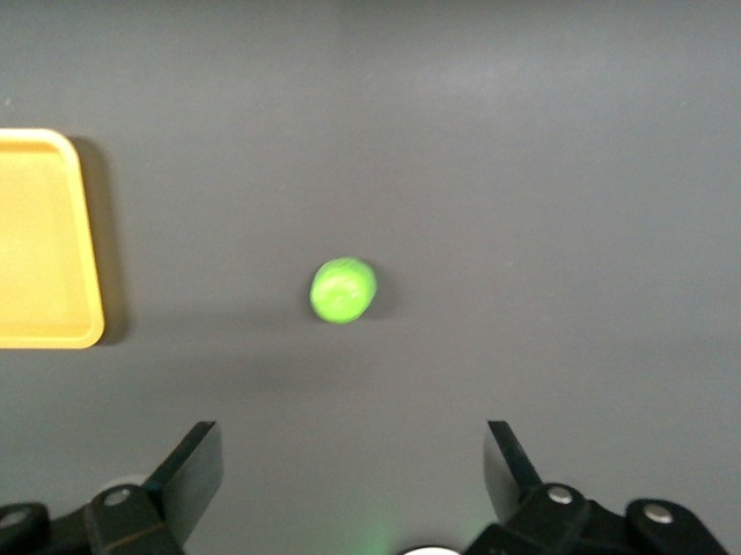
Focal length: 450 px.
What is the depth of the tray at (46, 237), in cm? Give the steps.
Real span ~ 27.2 cm
Opposite edges: (52, 131), (52, 348)
Span in the image = 348 - 131 = 217 px
Depth = focal length * real span / span in the image = 450 * 27.2 / 217 = 56.4 cm
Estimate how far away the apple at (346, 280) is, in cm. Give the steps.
Real span ~ 8.3 cm
Opposite edges: (332, 323), (354, 257)
Span in the image = sqrt((354 - 332)**2 + (323 - 257)**2) = 70 px
Depth = focal length * real span / span in the image = 450 * 8.3 / 70 = 53.4 cm
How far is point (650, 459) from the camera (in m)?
0.614
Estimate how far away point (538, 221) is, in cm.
54.1
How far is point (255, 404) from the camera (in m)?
0.607
